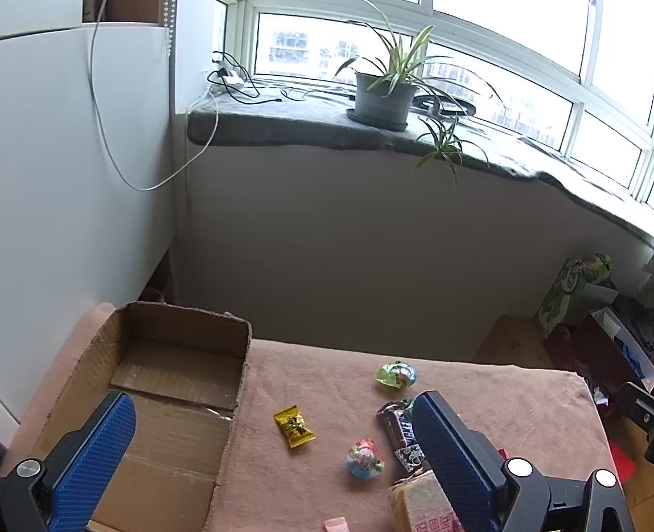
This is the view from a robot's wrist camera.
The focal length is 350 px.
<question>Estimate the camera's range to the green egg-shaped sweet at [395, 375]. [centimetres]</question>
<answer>41.3 cm.</answer>
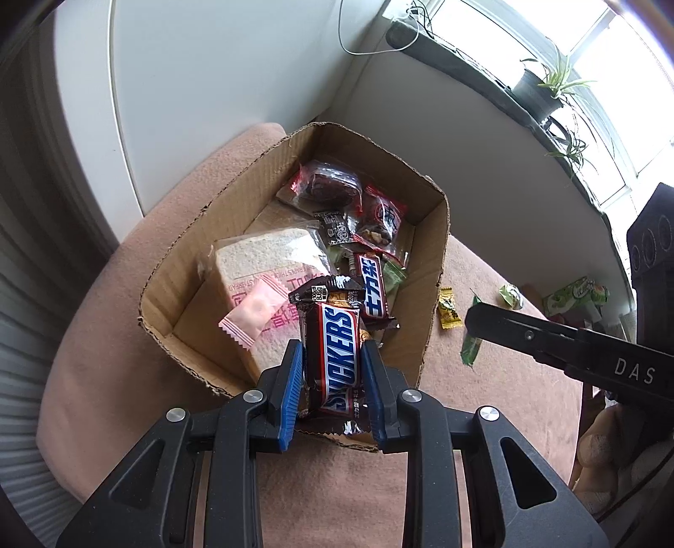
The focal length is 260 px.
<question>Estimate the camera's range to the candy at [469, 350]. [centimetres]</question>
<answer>12.1 cm.</answer>
